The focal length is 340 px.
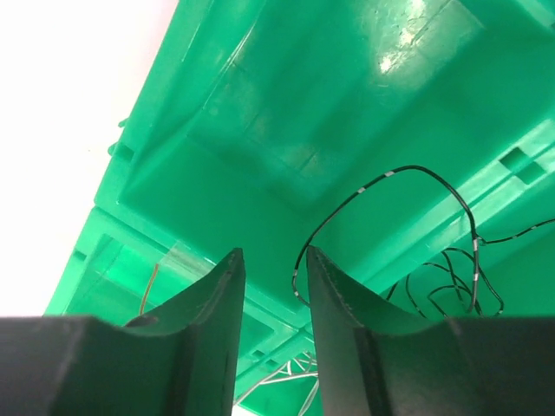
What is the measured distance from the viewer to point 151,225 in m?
0.154

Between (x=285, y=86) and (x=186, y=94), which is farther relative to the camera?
(x=285, y=86)

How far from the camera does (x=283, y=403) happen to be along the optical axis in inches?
12.44

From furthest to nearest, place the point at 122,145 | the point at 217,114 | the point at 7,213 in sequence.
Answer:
the point at 7,213
the point at 217,114
the point at 122,145

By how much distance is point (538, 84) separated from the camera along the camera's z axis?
0.120 m

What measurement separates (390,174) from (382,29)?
71 mm

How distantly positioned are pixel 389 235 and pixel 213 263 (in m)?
0.082

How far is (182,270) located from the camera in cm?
16.4

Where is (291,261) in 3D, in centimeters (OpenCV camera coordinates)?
(0.7, 2.7, 19.0)

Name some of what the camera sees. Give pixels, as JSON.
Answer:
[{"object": "orange strand", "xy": [148, 289]}]

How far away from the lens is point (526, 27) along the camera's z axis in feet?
0.413

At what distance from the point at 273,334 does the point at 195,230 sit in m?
0.072

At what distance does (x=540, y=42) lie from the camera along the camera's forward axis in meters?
0.123

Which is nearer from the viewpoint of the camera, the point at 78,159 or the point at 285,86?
the point at 285,86

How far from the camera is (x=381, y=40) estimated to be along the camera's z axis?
0.549ft

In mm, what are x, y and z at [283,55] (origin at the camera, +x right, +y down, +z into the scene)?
(2, -83, 177)

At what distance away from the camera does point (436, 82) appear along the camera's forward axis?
0.174 meters

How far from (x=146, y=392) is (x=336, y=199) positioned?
0.596 ft
